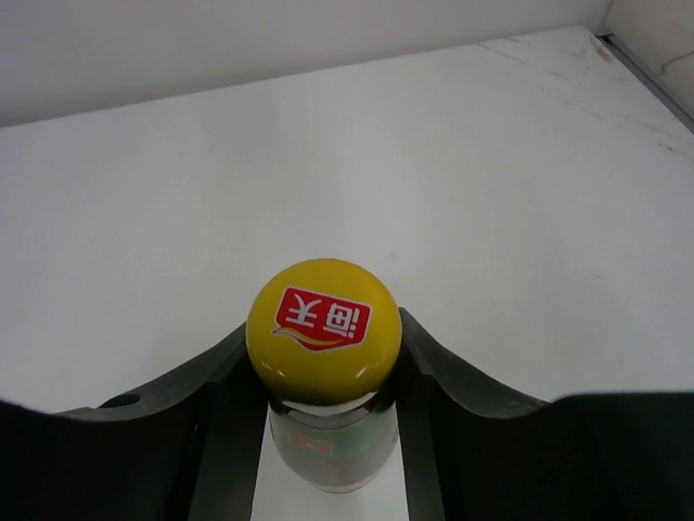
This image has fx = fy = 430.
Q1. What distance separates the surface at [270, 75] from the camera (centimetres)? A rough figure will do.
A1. 45

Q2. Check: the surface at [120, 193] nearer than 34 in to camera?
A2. yes

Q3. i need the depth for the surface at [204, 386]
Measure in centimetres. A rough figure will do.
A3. 8

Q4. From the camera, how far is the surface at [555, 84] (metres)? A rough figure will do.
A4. 0.42

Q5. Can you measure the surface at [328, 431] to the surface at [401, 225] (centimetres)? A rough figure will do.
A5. 24

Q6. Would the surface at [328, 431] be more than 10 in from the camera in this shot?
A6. no

